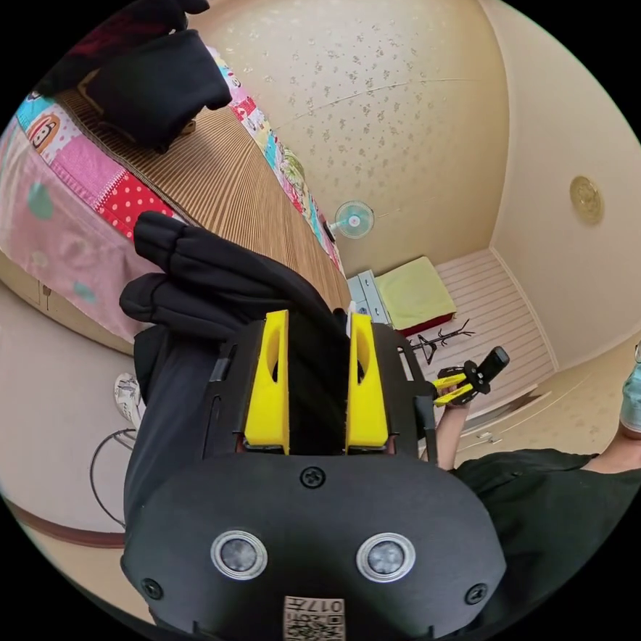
Question: Estimate the camera's range to the spot at pixel [298, 255]. In meters, please.
Answer: 0.87 metres

Question: which is deeper the spot at pixel [437, 188] or the spot at pixel [400, 248]
Answer: the spot at pixel [400, 248]

Question: Between the spot at pixel [423, 317] and the spot at pixel [410, 166], which is at greater depth?
Answer: the spot at pixel [423, 317]

Question: Any idea how far the spot at pixel [400, 248] is from the spot at pixel [502, 338] (meters)?
Answer: 2.00 metres

Question: Distance, the spot at pixel [423, 317] to the spot at pixel [437, 188] (meters)?
Answer: 1.64 metres

Question: Report the depth value at the spot at pixel [256, 177]. In meters, please.
Answer: 0.68 metres

Question: How far is the spot at pixel [502, 338] from where the picture was taken (meters)?
Answer: 2.21 metres

